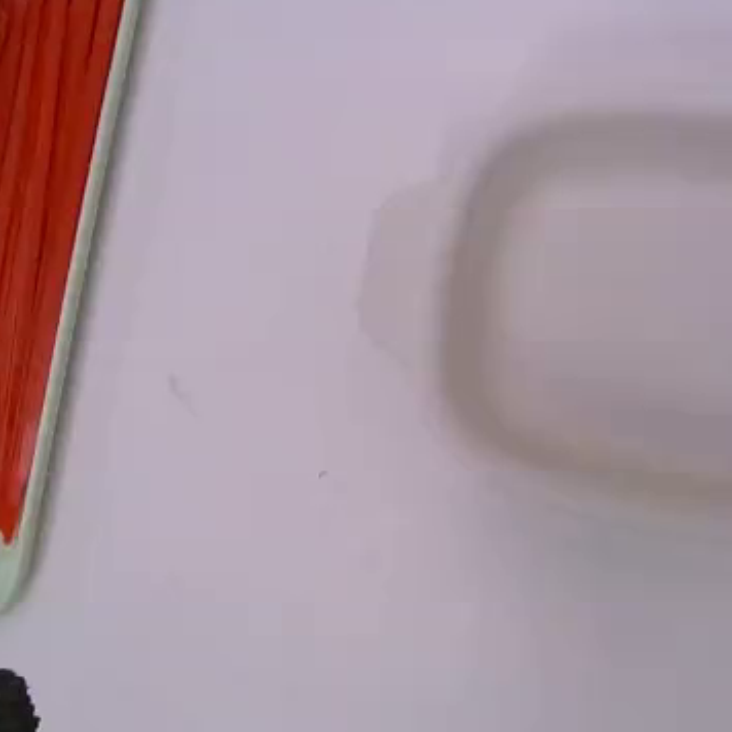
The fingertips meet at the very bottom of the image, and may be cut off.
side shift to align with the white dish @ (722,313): Right: 11.4 centimetres.
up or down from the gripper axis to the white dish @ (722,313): Down.
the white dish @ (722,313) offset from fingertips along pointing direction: 22.0 centimetres.
